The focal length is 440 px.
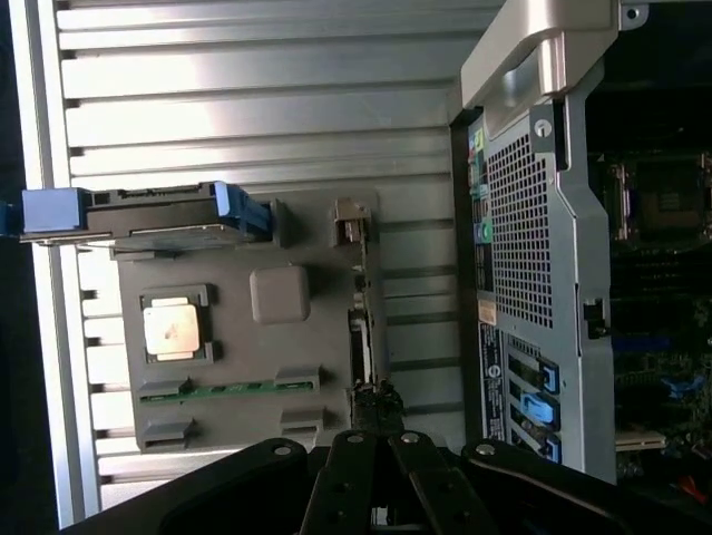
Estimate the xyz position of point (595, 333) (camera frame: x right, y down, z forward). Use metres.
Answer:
(0.115, 0.032, 0.209)

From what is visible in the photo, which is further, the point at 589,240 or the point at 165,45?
the point at 165,45

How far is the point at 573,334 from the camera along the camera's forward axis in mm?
214

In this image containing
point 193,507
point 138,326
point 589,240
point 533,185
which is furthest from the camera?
point 138,326

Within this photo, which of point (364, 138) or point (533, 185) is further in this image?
point (364, 138)

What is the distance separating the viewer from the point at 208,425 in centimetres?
36.3

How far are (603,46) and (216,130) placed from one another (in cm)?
28.2

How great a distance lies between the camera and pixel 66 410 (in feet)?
1.20

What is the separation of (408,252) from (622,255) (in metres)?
0.18

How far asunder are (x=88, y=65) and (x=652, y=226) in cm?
48.8

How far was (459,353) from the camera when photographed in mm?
375

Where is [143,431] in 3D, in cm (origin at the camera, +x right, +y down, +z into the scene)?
(-17.8, 13.7, 36.2)

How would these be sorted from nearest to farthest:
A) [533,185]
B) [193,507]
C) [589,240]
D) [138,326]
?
[193,507] → [589,240] → [533,185] → [138,326]

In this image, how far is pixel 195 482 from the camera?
0.283ft

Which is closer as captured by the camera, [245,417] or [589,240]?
[589,240]

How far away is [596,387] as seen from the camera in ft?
0.69

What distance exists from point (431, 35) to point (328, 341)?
272mm

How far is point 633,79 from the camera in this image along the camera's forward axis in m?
0.35

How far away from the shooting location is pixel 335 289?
1.203 feet

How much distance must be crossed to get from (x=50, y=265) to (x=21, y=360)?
992 millimetres

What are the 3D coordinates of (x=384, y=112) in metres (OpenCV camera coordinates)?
(0.024, -0.131, 0.370)

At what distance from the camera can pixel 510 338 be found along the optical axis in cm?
35.0

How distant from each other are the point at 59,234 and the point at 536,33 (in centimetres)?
25.0
